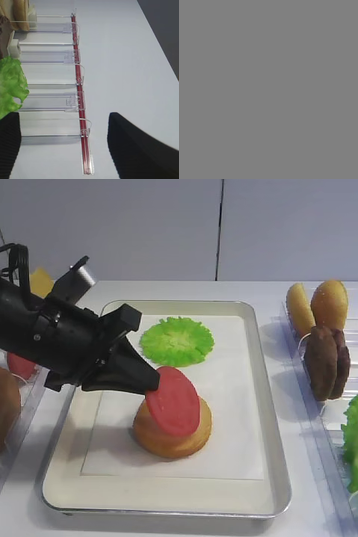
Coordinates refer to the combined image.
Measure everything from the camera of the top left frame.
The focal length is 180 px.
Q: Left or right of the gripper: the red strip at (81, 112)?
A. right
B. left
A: A
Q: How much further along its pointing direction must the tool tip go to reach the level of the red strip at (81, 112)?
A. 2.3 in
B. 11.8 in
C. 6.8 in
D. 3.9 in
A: C
